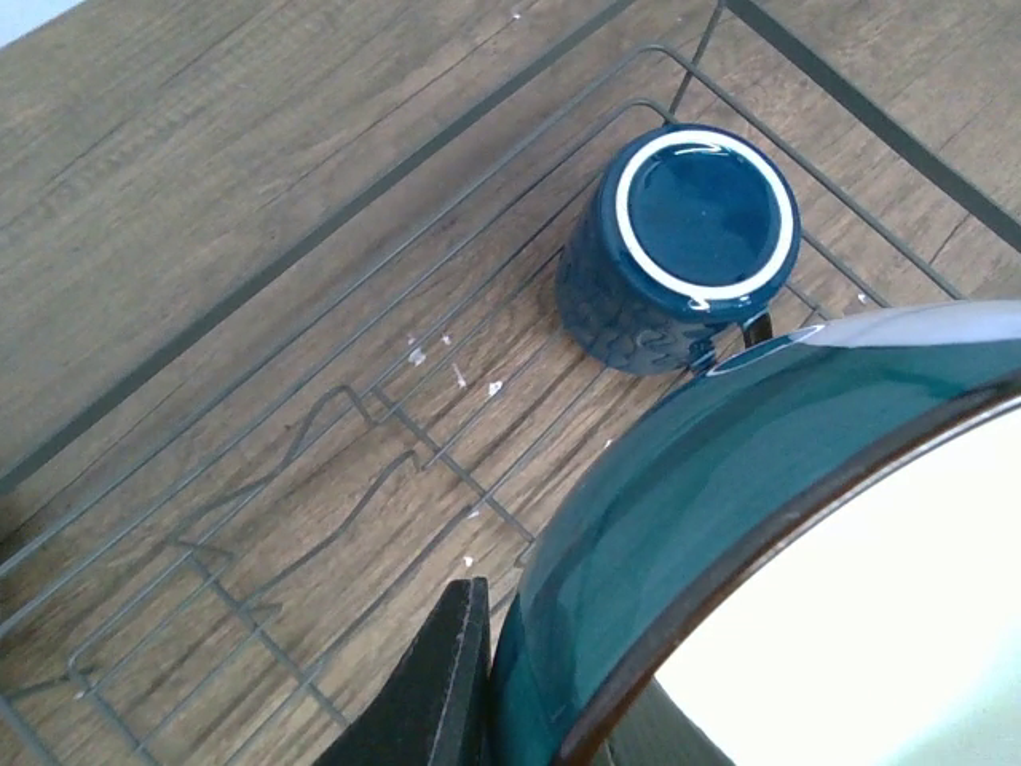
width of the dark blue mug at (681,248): 8.0 cm.
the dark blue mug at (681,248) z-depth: 23.5 cm.
